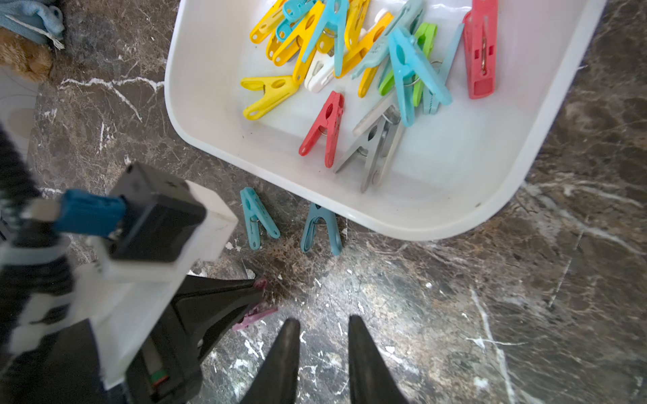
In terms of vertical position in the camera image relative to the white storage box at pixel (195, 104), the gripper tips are further down.
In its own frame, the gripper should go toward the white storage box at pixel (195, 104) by 0.111 m to the left and 0.070 m up.
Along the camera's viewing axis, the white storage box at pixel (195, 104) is 0.196 m out.
